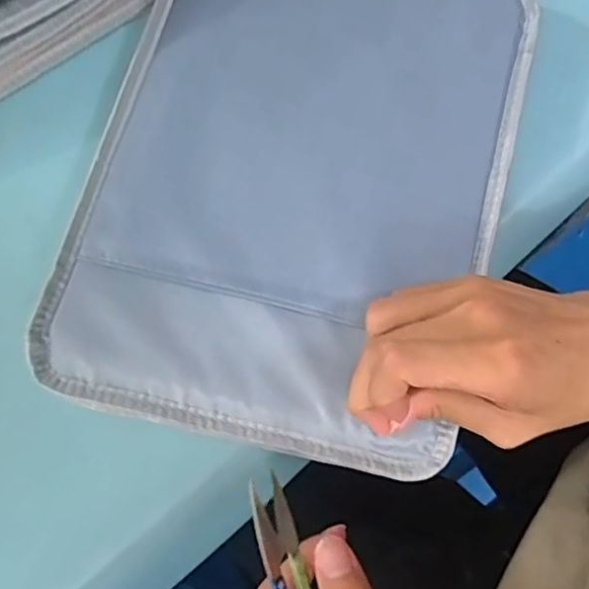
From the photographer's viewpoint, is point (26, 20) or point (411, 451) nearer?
point (411, 451)

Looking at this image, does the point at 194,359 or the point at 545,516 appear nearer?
the point at 194,359

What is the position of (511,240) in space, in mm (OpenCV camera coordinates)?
(141, -34, 409)

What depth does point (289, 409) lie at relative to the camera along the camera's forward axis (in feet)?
1.089

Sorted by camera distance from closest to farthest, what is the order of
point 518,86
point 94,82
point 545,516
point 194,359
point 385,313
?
1. point 385,313
2. point 194,359
3. point 518,86
4. point 94,82
5. point 545,516

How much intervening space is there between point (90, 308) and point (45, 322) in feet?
0.077

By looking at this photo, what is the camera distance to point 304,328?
341 mm

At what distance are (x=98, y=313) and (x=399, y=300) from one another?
161 mm

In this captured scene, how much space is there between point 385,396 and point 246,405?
9.0 cm

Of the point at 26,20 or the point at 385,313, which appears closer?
the point at 385,313

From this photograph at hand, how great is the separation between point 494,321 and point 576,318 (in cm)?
5.2

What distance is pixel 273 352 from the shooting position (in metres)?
0.339

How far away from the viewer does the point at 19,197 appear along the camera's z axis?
0.400m

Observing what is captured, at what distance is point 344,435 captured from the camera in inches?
12.99

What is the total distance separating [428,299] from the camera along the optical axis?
0.981 ft

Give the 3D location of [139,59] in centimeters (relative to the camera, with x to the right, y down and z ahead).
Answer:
(-9.1, -13.8, 39.0)

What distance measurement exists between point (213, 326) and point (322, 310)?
0.192ft

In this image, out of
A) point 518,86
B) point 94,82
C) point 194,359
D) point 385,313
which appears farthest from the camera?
point 94,82

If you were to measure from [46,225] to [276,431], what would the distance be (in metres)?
0.194

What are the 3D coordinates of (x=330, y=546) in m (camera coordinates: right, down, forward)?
(0.016, 0.111, 0.275)

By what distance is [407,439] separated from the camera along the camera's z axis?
1.084 ft

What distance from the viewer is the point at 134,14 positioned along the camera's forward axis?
1.411 ft

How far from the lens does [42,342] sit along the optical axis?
0.342m
